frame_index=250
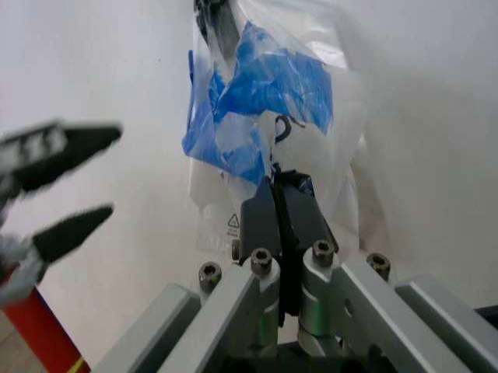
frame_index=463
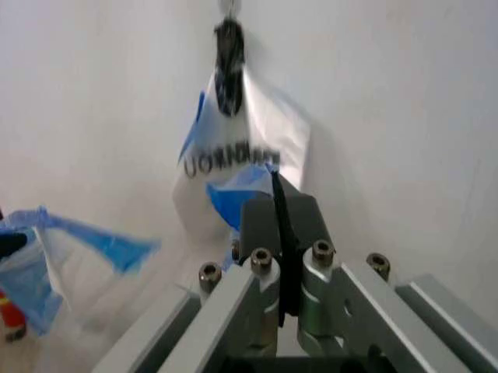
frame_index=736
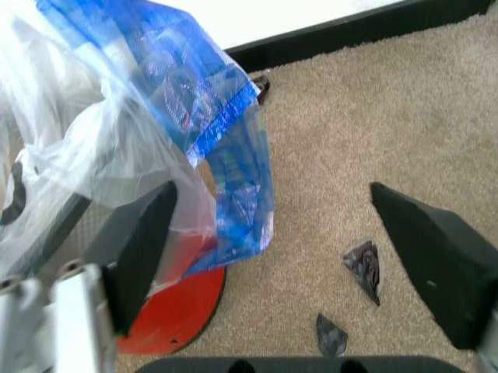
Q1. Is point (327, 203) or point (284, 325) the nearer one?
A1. point (284, 325)

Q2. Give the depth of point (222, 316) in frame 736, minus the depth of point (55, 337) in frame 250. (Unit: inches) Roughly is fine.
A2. -18 inches

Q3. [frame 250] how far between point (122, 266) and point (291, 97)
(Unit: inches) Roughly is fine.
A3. 23 inches

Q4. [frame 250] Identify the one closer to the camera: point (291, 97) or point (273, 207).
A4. point (273, 207)

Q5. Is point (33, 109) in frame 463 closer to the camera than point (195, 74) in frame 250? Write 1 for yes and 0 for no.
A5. 0

